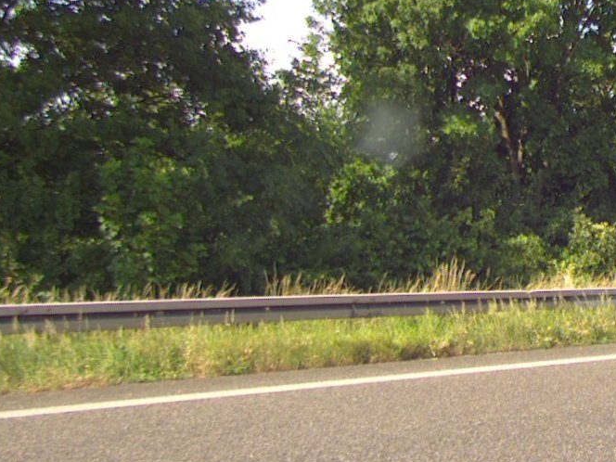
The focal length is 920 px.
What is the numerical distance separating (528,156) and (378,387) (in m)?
13.4

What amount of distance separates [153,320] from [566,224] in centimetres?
1027

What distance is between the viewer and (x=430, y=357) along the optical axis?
37.8 ft

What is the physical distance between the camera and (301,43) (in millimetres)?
16486

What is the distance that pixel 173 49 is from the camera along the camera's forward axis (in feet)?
46.8

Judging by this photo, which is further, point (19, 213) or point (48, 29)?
point (48, 29)

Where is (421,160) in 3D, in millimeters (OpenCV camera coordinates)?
(2142, -1265, 17148)

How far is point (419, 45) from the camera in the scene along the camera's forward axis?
16521mm

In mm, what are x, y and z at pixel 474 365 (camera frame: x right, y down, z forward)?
(1936, 1511, 10521)

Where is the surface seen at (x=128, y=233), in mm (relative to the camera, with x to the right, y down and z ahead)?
(-2484, 36, 13840)

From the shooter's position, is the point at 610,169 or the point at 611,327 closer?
the point at 611,327

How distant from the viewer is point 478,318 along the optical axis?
42.9 ft

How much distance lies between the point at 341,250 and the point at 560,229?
5214mm

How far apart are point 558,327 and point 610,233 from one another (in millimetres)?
5568

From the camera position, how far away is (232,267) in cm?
1414

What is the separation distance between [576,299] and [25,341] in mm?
7999

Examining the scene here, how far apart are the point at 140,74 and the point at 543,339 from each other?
937 cm

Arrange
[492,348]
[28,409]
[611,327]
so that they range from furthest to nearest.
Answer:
[611,327], [492,348], [28,409]

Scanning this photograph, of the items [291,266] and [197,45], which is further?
[291,266]

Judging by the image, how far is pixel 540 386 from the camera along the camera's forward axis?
29.1 feet

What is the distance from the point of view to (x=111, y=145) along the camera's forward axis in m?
15.1

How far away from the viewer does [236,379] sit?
32.3 ft

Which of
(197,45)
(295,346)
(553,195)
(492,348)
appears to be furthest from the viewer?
(553,195)
